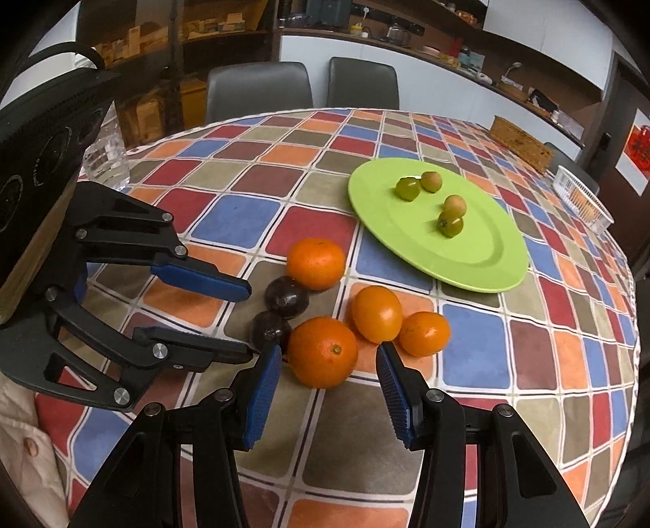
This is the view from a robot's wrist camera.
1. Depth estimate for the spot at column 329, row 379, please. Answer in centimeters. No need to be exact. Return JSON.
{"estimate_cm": 12}
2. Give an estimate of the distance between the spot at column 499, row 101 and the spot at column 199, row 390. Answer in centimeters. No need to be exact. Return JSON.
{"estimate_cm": 219}
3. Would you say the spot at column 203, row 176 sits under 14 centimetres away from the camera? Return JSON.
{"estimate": false}
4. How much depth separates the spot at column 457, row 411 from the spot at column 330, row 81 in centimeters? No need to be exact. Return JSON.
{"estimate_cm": 73}
